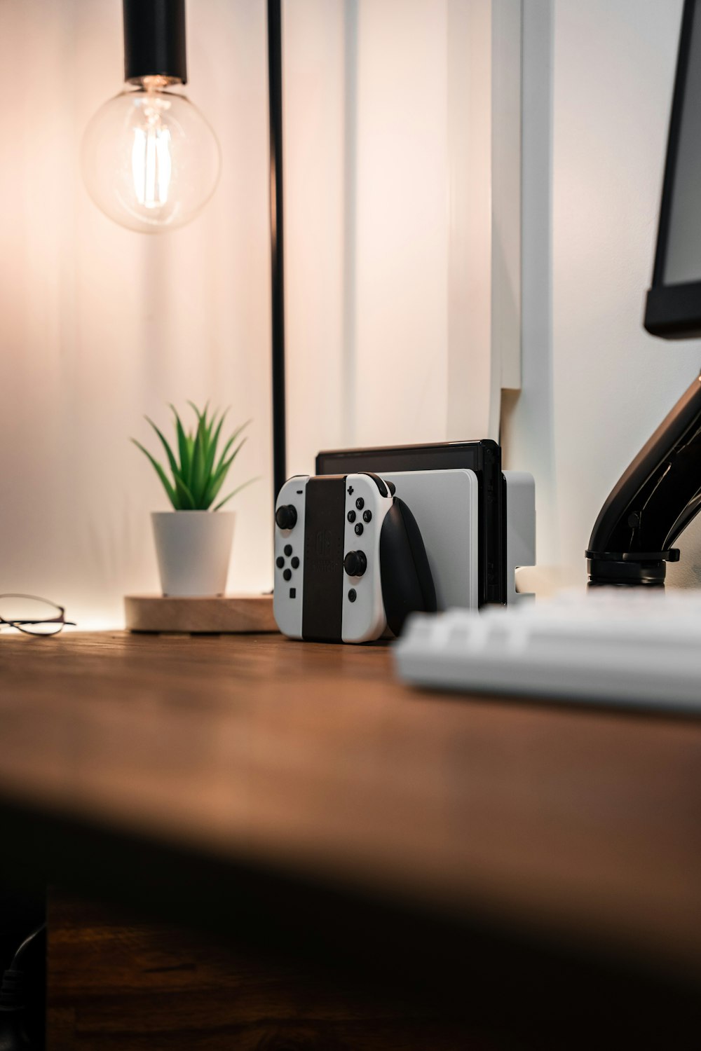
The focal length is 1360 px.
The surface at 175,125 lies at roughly 99.4cm from the camera.
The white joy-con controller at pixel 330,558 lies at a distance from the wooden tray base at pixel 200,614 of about 12.9cm.
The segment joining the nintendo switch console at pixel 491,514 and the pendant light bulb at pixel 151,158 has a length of 37.1cm.
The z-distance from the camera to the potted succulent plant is 101.5cm.
